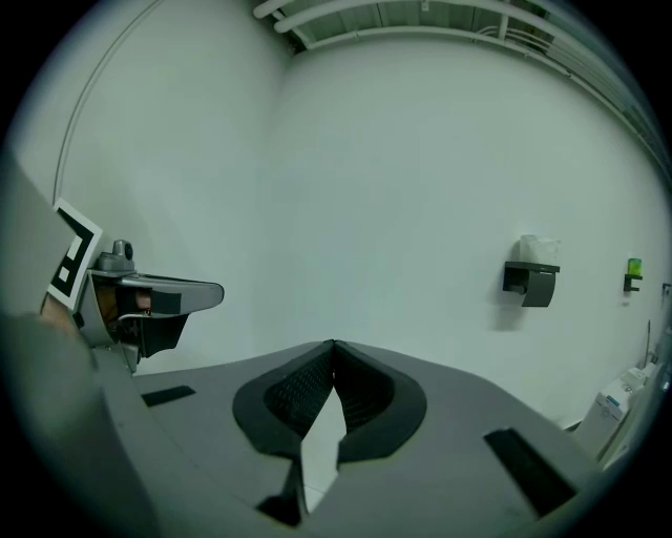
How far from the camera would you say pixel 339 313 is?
58.6cm

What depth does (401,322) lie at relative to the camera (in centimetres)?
51.2

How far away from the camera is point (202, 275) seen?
0.479 meters

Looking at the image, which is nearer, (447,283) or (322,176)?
(447,283)

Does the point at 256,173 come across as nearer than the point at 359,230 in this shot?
No

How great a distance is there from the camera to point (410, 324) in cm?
50.3

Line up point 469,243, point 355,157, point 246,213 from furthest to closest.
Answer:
point 246,213 > point 355,157 > point 469,243

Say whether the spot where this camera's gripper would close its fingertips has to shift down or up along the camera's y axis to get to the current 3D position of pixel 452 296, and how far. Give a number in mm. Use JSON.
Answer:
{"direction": "down", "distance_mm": 50}

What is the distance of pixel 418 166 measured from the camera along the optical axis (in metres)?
0.470

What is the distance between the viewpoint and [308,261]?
24.44 inches

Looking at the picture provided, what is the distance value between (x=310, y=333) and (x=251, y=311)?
33.0 centimetres

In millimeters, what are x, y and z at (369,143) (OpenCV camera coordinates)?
(124, -475, 522)

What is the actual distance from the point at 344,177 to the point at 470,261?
1.762 feet

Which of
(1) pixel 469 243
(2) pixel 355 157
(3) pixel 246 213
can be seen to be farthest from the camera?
(3) pixel 246 213

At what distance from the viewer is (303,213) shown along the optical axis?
621mm

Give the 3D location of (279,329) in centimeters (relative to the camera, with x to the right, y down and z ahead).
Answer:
(-26.6, 29.6, 68.4)

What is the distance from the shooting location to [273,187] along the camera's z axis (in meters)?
0.671

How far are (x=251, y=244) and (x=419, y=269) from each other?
721mm

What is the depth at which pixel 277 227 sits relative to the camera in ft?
2.184

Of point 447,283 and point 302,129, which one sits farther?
point 302,129

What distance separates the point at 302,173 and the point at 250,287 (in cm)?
57.5

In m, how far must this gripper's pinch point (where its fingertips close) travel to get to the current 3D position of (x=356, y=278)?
0.460

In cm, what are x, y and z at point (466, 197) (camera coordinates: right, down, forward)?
(43.7, -23.2, 42.2)

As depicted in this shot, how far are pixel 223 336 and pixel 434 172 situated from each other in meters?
1.034

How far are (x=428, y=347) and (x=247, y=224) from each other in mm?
905

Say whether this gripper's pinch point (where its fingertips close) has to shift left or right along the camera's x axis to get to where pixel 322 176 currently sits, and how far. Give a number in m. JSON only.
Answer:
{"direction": "left", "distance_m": 0.050}

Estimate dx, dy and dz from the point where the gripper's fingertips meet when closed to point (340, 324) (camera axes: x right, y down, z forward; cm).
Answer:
(2.1, 17.1, 47.9)
